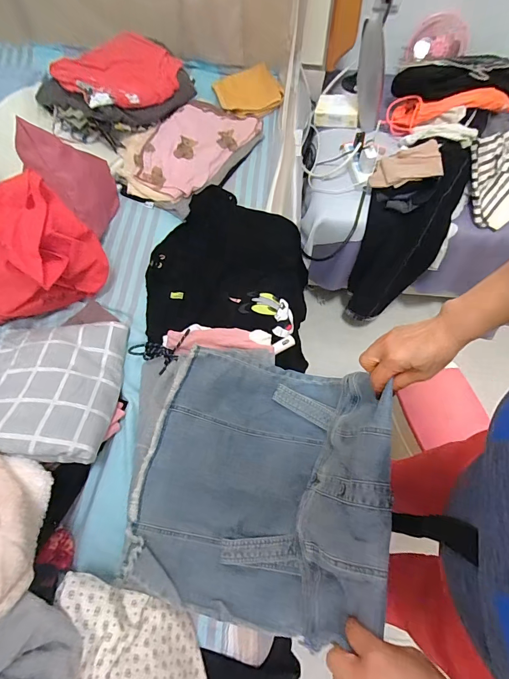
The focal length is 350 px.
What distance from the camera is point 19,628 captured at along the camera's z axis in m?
0.427

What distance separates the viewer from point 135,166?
37.40 inches

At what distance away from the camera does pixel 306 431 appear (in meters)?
0.651

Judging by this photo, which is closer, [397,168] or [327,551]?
[327,551]

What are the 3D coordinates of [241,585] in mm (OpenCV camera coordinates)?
(-21, 390, 561)

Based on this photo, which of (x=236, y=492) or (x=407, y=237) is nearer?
(x=236, y=492)

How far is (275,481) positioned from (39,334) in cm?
56.2

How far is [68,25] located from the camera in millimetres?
1221

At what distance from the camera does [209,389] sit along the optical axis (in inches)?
25.55

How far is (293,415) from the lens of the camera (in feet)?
2.191

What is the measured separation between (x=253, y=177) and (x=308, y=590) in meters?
0.986

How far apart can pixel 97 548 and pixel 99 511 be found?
2.32 inches

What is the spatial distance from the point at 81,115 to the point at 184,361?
31.06 inches

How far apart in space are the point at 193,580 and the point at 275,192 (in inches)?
38.43

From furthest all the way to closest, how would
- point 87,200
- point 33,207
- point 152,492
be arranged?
point 87,200 → point 33,207 → point 152,492

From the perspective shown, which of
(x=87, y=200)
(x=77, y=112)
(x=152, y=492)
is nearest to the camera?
(x=152, y=492)

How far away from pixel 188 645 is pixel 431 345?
57.7 centimetres

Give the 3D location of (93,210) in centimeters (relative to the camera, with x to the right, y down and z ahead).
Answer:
(-39.0, -31.2, 85.8)

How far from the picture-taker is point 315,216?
1094 millimetres

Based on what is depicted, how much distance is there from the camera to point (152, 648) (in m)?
0.513

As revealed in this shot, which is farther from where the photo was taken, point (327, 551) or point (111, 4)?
point (111, 4)

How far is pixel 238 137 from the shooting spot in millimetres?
1030

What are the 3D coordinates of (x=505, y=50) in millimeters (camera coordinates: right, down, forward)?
(862, -994, 1218)
